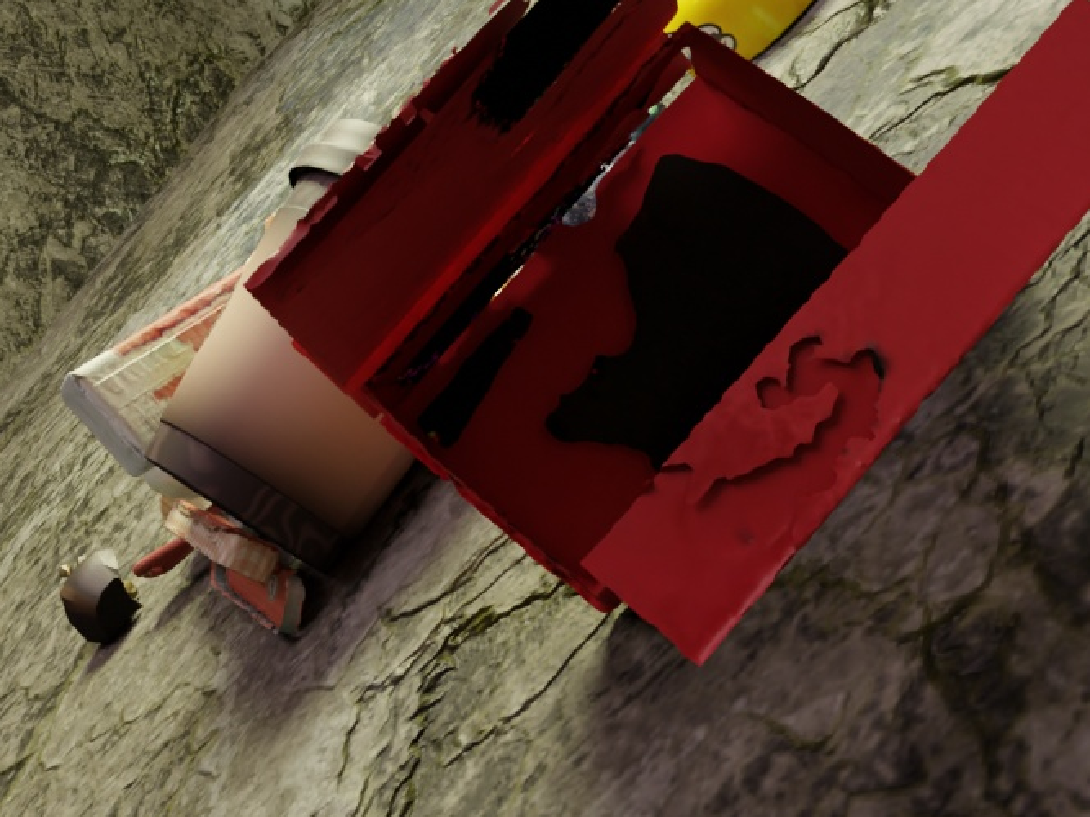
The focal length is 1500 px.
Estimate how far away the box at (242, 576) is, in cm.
92.3
